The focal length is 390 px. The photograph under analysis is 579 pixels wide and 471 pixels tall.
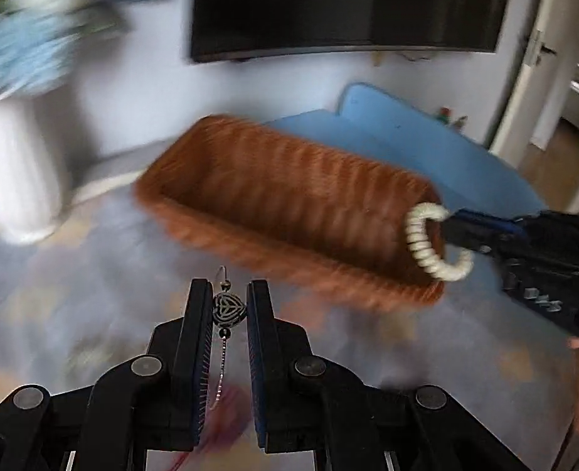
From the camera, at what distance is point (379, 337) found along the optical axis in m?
0.34

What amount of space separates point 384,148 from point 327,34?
246mm

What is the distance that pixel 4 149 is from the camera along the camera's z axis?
25.0 cm

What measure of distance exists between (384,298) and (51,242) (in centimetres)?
31.4

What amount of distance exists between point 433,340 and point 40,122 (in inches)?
16.39

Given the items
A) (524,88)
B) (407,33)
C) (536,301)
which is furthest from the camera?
(524,88)

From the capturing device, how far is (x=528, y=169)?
264.4 cm

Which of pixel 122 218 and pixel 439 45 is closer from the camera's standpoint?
pixel 122 218

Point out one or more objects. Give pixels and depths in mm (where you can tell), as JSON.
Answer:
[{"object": "brown wicker basket", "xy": [291, 212], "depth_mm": 423}, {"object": "tie", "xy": [429, 240]}, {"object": "patterned cloth", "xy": [20, 313], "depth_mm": 270}, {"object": "necklace", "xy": [227, 311]}]

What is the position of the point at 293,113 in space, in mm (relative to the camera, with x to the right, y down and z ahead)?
(10, -208, 643)

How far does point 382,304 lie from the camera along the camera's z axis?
339mm

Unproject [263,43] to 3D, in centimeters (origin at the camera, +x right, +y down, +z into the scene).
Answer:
(-2.3, -20.1, 37.2)

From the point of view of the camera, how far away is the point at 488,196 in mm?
534

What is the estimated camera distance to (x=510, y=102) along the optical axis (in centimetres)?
147.8

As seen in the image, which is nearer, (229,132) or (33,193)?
(33,193)

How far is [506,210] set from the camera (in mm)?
516

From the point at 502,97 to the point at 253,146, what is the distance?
1.66m

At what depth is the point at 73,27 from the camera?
22.4 cm
